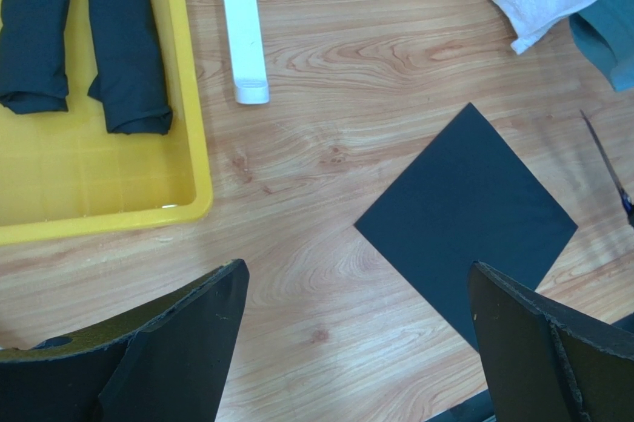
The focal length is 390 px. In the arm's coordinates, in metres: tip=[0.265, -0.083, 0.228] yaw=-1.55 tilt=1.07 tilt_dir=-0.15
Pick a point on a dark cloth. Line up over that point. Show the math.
Dark cloth: pixel (28, 79)
Spot straight below the gripper: (288, 281)
Error right in the picture ≈ -0.199 m
Error up in the picture ≈ 0.143 m
Picture right, in the arm's axes = (cos(yaw), sin(yaw)) = (cos(-1.55), sin(-1.55)) = (0.021, -1.000)
Picture up, in the arm's axes = (-sin(yaw), cos(yaw)) = (1.000, 0.021)
Move = error right · picture right + error up · picture up = -0.199 · (0.021, -1.000) + 0.143 · (1.000, 0.021) = (0.139, 0.202) m
Goal = tip + move = (0.265, -0.083) + (0.139, 0.202) = (0.404, 0.119) m
Distance to move = √(0.139² + 0.202²) = 0.245 m
Lined up before the move (within 0.02 m)? 0.245 ≥ 0.02, so no
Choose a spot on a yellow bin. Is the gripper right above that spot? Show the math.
Yellow bin: pixel (66, 180)
Spot straight below the gripper: (288, 281)
Error right in the picture ≈ -0.180 m
Error up in the picture ≈ 0.078 m
Picture right, in the arm's axes = (cos(yaw), sin(yaw)) = (cos(-1.55), sin(-1.55)) = (0.021, -1.000)
Picture up, in the arm's axes = (-sin(yaw), cos(yaw)) = (1.000, 0.021)
Move = error right · picture right + error up · picture up = -0.180 · (0.021, -1.000) + 0.078 · (1.000, 0.021) = (0.074, 0.182) m
Goal = tip + move = (0.265, -0.083) + (0.074, 0.182) = (0.339, 0.099) m
Distance to move = √(0.074² + 0.182²) = 0.196 m
Lined up (within 0.02 m)? 0.196 ≥ 0.02, so no
